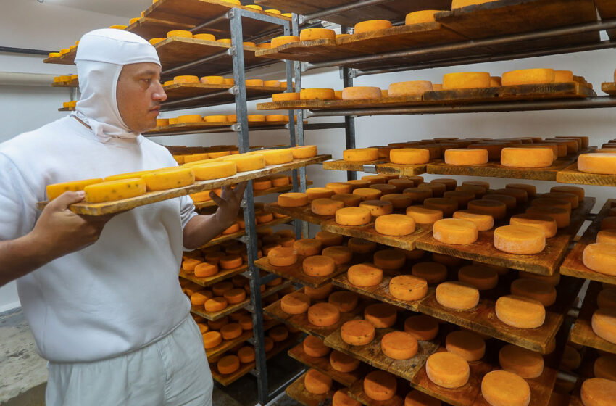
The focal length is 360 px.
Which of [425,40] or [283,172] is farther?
[283,172]

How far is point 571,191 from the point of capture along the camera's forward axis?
190 centimetres

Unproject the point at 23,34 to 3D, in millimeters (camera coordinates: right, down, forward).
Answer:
(-3333, -1975, 4195)

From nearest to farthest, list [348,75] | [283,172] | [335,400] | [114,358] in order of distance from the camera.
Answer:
[114,358] → [335,400] → [348,75] → [283,172]

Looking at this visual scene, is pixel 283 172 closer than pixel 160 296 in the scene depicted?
No

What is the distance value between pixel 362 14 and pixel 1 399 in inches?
153

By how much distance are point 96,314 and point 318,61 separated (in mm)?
1690

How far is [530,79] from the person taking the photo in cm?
130

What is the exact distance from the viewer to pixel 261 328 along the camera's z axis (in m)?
2.77

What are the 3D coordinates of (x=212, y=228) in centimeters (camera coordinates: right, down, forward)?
(-44, 12, 164)

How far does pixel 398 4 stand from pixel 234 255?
215cm

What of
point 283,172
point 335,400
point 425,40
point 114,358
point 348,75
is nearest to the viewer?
point 114,358

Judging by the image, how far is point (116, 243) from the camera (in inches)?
50.2

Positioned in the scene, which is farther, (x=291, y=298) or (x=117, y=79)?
(x=291, y=298)

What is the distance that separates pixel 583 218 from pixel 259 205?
7.76ft

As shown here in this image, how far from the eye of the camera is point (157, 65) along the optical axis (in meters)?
1.38

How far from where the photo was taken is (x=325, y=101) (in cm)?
172

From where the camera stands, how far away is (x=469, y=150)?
1.43 meters

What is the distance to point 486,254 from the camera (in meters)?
1.31

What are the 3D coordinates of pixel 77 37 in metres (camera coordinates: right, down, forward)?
(-2.98, -2.15, 4.64)

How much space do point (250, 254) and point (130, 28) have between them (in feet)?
6.85

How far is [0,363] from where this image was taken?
328cm

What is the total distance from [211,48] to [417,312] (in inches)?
91.1
